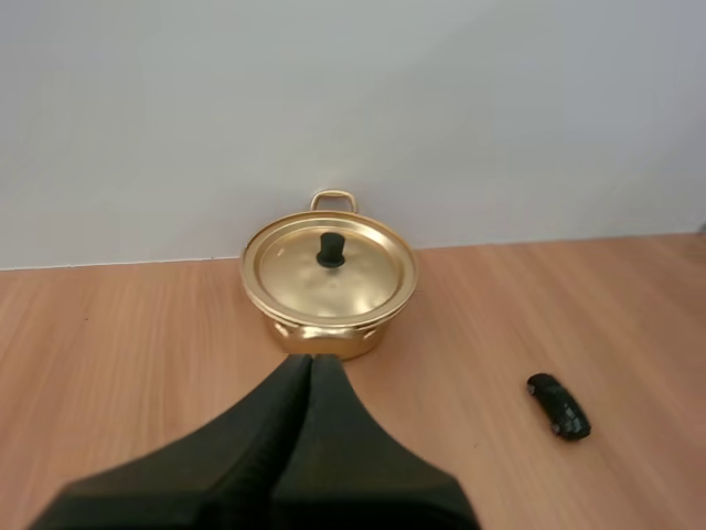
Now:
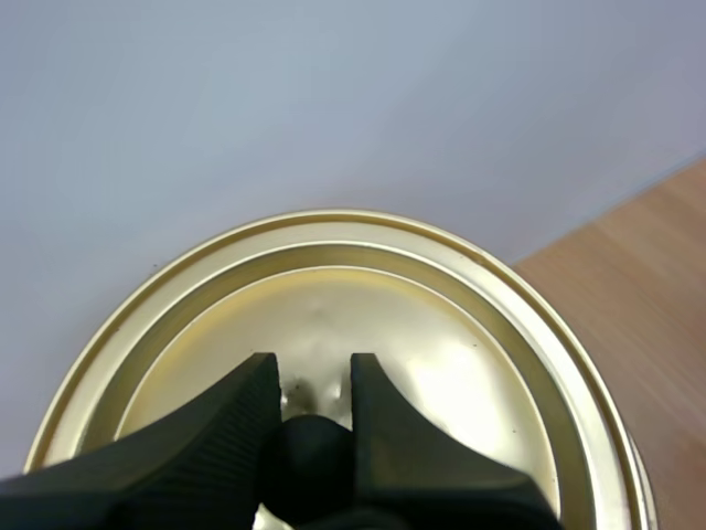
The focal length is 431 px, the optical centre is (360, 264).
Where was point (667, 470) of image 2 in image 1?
[448, 344]
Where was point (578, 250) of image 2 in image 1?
[461, 250]
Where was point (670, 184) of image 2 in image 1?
[536, 240]
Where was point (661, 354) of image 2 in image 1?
[478, 303]
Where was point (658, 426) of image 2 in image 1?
[455, 327]
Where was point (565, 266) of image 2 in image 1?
[448, 254]
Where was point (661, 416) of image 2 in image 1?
[460, 325]
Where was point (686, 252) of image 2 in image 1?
[524, 270]
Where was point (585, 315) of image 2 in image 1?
[445, 276]
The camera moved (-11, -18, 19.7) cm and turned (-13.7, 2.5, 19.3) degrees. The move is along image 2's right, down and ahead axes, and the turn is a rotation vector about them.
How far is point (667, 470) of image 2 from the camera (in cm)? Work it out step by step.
Match in image 1: (448, 344)
Lens distortion: small
Corrected for the turn = (448, 344) rotated by (13.7, -2.5, -19.3) degrees = (432, 212)
Shift in y = 212 − 470 = -258 px
Pixels from centre = 212 − 264 = -52 px
Depth = (focal length × move down − pixels from centre × move ahead) / shift = (431 × (-18) − (-52) × 19.7) / (-258) = (-7758 − (-1024.4)) / (-258) = -6733.6 / (-258) = 26.1 cm
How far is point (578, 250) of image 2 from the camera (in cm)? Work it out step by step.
Match in image 1: (461, 250)
Lens distortion: small
Corrected for the turn = (461, 250) rotated by (13.7, -2.5, -19.3) degrees = (417, 115)
Shift in x = 417 − 578 = -161 px
Pixels from centre = 417 − 360 = 57 px
Depth = (focal length × move right − pixels from centre × move ahead) / shift = (431 × (-11) − 57 × 19.7) / (-161) = (-4741 − 1122.9) / (-161) = -5863.9 / (-161) = 36.4 cm
